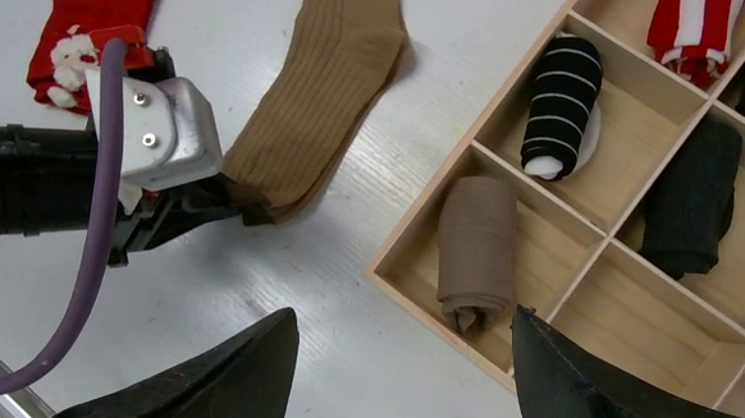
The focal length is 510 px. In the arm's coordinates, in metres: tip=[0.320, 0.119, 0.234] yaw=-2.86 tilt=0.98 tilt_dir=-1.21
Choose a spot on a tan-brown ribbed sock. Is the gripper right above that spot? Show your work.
Tan-brown ribbed sock: pixel (291, 145)
Where the gripper would land: (447, 314)
Gap right in the image ≈ -0.124 m
Gap up in the image ≈ 0.130 m
Image right, in the arm's axes = (cos(yaw), sin(yaw)) = (cos(-2.86), sin(-2.86)) = (-0.961, -0.278)
Image up, in the arm's axes = (-sin(yaw), cos(yaw)) = (0.278, -0.961)
Move = gap right × image right + gap up × image up = -0.124 × (-0.961, -0.278) + 0.130 × (0.278, -0.961) = (0.155, -0.090) m
Target = tip + move = (0.320, 0.119) + (0.155, -0.090) = (0.475, 0.029) m
Distance to move = √(0.155² + (-0.090)²) = 0.179 m
Lined up (within 0.02 m)? 0.179 ≥ 0.02, so no
